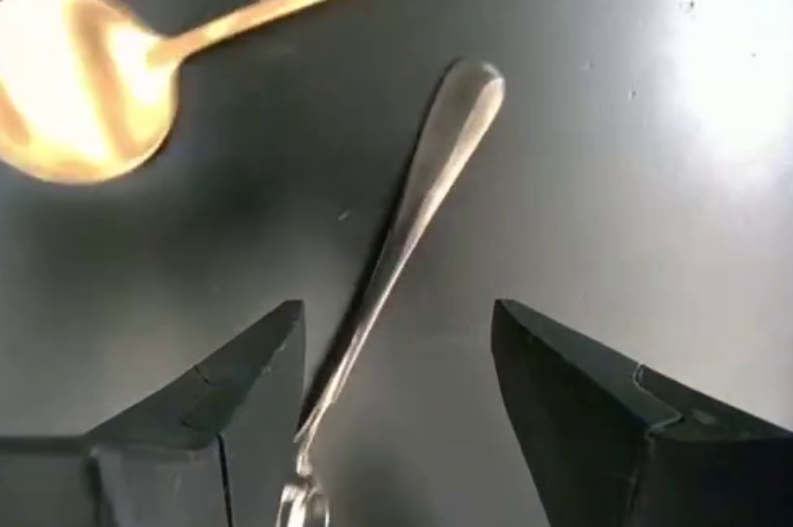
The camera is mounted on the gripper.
Imagine someone sliding the slim dark spoon at column 404, row 215 over to the gold spoon at column 64, row 87. Right or left, in the image?
Left
Assuming the slim dark spoon at column 404, row 215 stays put, should the gold spoon at column 64, row 87 be carried down or up in the picture to reach it?
Down
After the gripper moves 0.7 inches in its pointing direction, are the fingertips beyond the point level with the gold spoon at column 64, row 87?
No
Is the gripper's fingertip position short of the slim dark spoon at column 404, row 215 after moving 3 inches forward?
No
